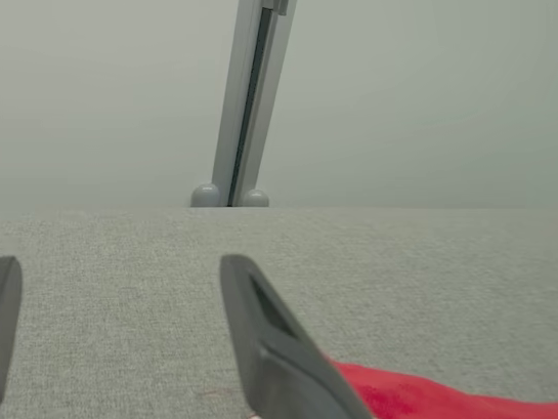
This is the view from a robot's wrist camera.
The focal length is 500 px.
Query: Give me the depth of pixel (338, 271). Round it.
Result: 34 cm
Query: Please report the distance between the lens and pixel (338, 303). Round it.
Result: 30 cm
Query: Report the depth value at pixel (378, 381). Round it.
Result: 22 cm
